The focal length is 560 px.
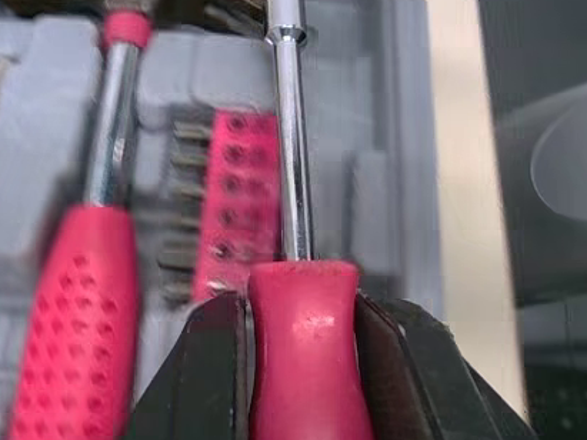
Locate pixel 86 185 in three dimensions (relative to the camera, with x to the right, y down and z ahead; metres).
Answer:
(-0.045, -0.008, 0.121)

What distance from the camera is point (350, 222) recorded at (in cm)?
12.7

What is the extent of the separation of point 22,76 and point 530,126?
0.217m

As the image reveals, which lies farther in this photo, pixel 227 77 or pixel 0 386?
pixel 227 77

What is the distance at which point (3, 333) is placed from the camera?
0.357ft

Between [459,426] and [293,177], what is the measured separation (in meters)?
0.064

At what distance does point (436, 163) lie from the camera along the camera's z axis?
0.128 metres

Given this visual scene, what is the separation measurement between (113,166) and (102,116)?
0.013 m

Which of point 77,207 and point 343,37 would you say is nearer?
point 77,207

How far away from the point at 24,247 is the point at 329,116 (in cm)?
7.6

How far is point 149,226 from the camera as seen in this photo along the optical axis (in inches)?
4.82

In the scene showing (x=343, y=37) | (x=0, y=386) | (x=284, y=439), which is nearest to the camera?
(x=284, y=439)

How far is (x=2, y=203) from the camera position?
0.114 metres

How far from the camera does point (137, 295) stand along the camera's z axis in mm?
112

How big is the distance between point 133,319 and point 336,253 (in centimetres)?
4.5

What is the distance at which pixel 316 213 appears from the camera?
127mm

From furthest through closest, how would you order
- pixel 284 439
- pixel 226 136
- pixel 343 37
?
pixel 343 37 > pixel 226 136 > pixel 284 439

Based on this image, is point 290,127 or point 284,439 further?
point 290,127

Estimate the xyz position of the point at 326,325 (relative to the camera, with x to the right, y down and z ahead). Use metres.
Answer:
(0.005, 0.016, 0.084)

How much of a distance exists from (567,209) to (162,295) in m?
0.190

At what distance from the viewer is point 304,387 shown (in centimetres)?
7.7

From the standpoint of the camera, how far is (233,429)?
0.059 m

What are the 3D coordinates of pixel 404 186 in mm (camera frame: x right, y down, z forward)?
(24, -7, 126)
